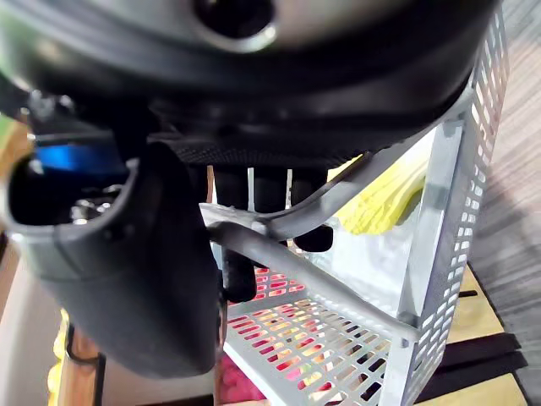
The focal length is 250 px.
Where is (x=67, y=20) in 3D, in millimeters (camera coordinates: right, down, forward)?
(-29, -26, 35)

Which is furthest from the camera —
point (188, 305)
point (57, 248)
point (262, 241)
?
point (262, 241)

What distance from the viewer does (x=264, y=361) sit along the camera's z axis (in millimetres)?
241

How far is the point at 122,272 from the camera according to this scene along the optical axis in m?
0.05

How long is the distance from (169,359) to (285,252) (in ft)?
0.14

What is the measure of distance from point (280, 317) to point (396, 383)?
0.553ft

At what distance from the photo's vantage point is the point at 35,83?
4.2cm

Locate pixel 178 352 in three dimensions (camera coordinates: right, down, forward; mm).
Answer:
(-25, 38, 66)

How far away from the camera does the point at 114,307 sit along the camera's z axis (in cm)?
5.0

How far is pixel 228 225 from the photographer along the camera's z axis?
8.7cm

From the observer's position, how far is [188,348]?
6.7cm

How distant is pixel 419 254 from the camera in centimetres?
13.0

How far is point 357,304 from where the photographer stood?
0.329 ft

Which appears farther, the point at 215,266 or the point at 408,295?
the point at 408,295

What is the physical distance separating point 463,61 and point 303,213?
0.192ft

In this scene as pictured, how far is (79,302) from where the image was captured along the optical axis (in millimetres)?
47

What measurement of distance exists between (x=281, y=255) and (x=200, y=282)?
28mm

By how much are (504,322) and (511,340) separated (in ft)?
0.13

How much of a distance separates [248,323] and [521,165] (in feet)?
3.13

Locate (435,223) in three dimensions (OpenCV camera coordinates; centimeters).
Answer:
(7.8, 0.8, 12.3)

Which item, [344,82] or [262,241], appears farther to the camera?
[262,241]

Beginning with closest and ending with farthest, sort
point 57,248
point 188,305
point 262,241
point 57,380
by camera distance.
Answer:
point 57,248 → point 188,305 → point 262,241 → point 57,380
